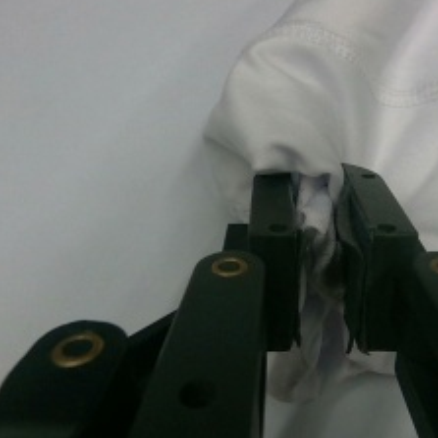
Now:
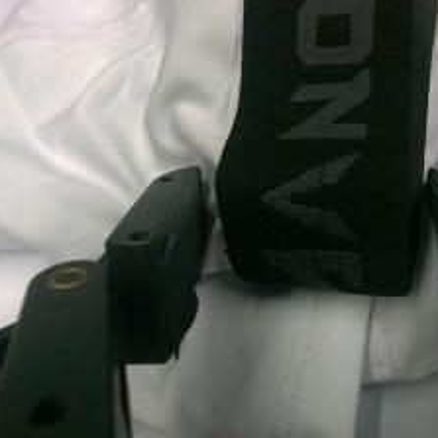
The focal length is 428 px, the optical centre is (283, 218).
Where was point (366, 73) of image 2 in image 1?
out of view
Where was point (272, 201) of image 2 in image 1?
moved
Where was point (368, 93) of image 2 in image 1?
out of view
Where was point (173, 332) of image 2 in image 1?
on the gripper
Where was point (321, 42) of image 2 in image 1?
out of view
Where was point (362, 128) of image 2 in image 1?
out of view
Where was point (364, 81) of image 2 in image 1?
out of view
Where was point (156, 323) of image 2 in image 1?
on the gripper
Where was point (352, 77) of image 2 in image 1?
out of view
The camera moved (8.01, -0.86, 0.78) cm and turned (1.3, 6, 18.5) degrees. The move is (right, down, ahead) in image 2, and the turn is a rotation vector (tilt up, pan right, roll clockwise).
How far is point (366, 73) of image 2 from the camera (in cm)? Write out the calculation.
Same point in image 1: out of view, so can't triangulate
Depth ≈ 8.7 cm
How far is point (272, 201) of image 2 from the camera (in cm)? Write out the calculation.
Same point in image 1: it moved, so can't triangulate
Depth ≈ 8.3 cm
